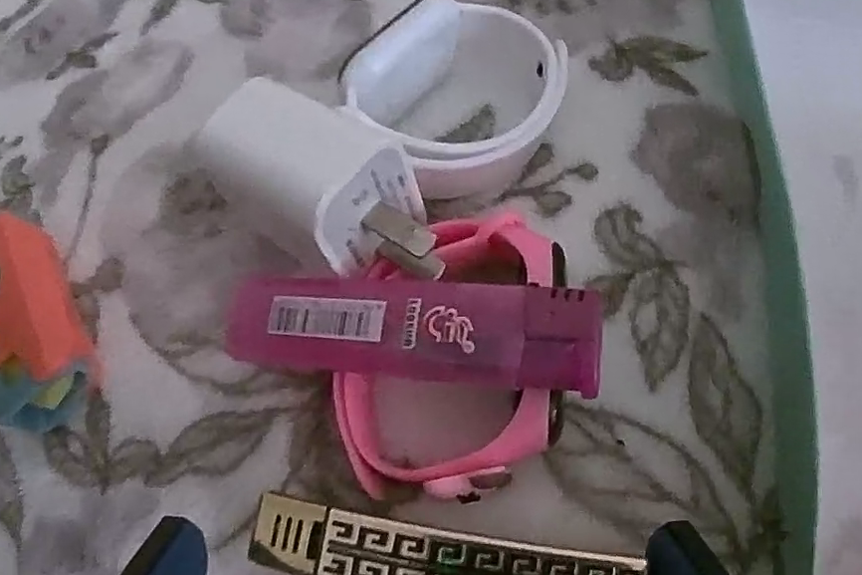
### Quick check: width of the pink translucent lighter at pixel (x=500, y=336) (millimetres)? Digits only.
19

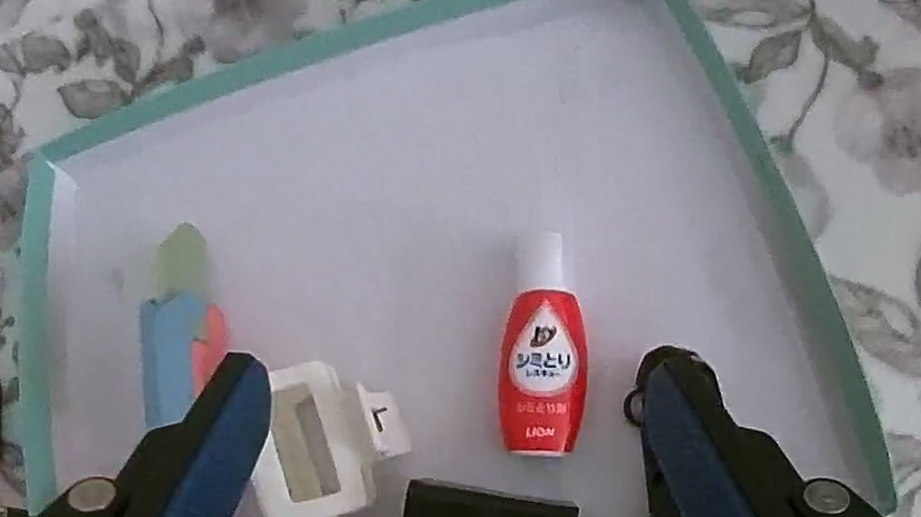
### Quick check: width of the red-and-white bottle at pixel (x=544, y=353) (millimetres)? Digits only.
26

